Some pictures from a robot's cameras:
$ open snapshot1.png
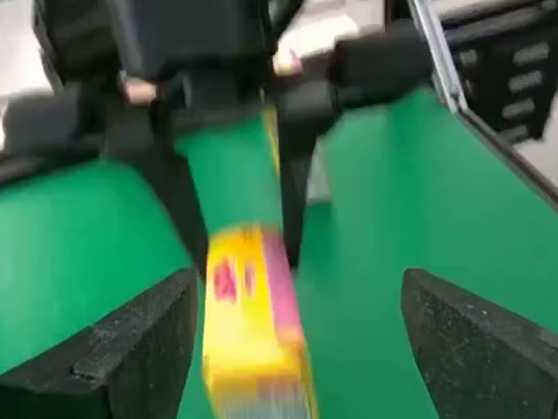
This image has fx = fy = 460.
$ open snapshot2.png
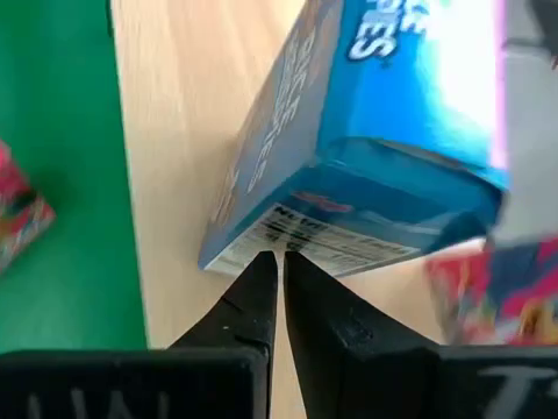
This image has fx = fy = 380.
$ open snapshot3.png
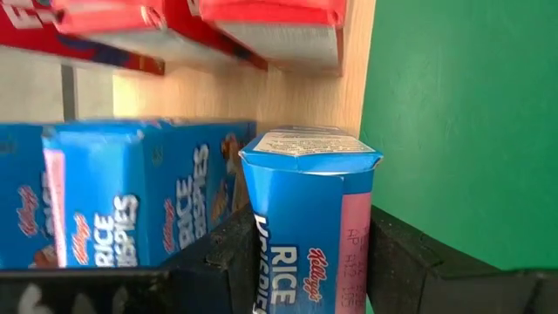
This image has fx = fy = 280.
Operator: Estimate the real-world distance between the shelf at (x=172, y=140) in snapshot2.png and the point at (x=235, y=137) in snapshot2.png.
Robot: Around 0.032 meters, point to point.
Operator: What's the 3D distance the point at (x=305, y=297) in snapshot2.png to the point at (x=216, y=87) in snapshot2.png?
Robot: Estimated: 0.150 meters.
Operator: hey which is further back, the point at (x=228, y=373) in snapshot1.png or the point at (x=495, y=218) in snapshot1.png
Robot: The point at (x=495, y=218) in snapshot1.png, it's more distant.
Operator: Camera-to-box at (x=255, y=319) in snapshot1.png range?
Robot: Around 0.180 meters.
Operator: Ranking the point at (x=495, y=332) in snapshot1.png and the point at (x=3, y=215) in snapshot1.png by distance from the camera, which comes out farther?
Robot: Looks like the point at (x=3, y=215) in snapshot1.png.
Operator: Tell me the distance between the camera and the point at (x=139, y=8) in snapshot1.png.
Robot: Looks like 0.150 meters.
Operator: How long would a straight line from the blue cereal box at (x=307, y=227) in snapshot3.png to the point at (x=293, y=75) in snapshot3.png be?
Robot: Estimated: 0.140 meters.
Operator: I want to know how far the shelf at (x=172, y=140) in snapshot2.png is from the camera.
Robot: 0.183 meters from the camera.
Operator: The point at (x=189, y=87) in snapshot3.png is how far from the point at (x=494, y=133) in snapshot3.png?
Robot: I get 0.314 meters.
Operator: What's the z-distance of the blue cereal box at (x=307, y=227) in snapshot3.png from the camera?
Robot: 0.079 meters or so.
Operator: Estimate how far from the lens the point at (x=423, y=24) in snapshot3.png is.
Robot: Around 0.301 meters.
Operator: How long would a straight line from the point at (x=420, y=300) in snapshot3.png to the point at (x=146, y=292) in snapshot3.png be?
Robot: Roughly 0.053 meters in a straight line.
